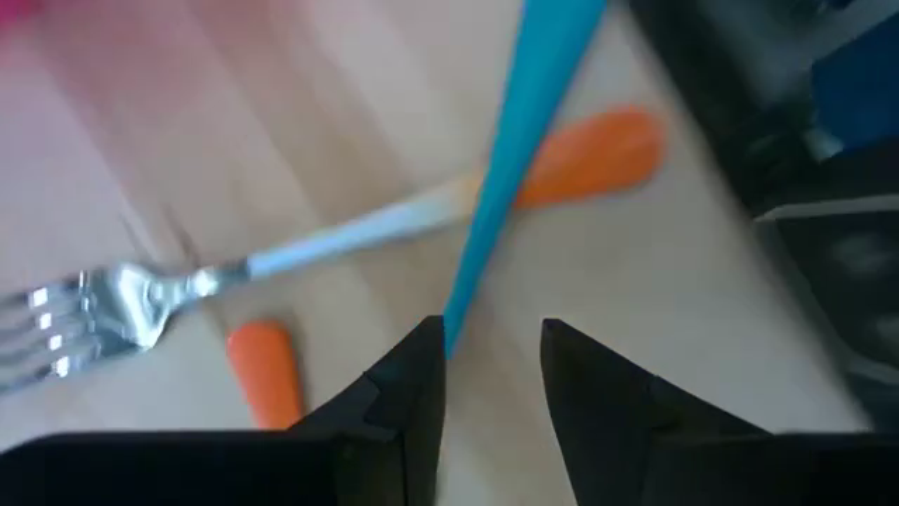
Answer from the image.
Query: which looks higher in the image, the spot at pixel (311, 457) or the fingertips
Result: the fingertips
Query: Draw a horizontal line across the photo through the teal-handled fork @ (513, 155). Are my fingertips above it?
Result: no
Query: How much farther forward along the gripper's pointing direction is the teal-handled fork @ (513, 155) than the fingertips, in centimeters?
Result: about 2.3 centimeters
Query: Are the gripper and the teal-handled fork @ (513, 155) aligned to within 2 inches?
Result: yes
